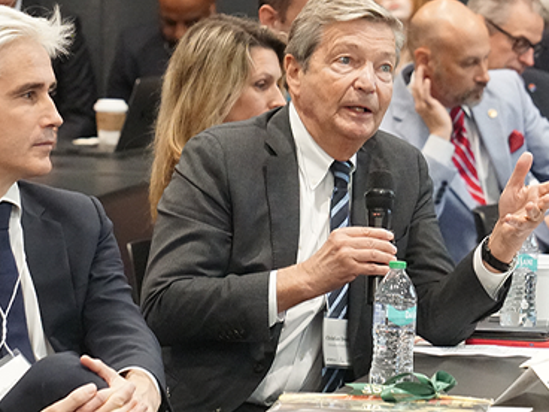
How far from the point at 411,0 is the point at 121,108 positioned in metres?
2.11

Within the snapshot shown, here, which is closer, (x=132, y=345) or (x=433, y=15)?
(x=132, y=345)

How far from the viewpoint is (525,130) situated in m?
9.97

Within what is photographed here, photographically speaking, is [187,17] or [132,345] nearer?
[132,345]

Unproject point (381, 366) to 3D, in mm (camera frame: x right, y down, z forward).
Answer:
(197, 296, 4664)

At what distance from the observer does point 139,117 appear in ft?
39.0

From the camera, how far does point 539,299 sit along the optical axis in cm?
530

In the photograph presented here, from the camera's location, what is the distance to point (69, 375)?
3968 mm

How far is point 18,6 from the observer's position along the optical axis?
1611cm

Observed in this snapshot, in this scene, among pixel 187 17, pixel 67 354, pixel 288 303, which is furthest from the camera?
pixel 187 17

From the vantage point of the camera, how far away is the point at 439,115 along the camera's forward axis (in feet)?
28.0

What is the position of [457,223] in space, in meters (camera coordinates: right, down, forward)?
(0.61, 0.06, 8.46)

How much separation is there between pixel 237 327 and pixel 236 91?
1690mm

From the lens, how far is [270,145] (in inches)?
208

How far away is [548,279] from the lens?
5297 millimetres

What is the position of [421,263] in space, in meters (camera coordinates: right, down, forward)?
(0.31, 0.12, 5.36)

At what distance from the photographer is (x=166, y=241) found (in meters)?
5.10

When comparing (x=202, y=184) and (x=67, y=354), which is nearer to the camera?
(x=67, y=354)

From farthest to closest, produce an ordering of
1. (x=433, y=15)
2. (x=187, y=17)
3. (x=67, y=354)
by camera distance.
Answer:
(x=187, y=17) → (x=433, y=15) → (x=67, y=354)

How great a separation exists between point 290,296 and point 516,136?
15.0ft

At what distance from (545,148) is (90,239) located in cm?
556

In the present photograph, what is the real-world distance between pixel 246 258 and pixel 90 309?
57 cm

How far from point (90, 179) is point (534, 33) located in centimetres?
342
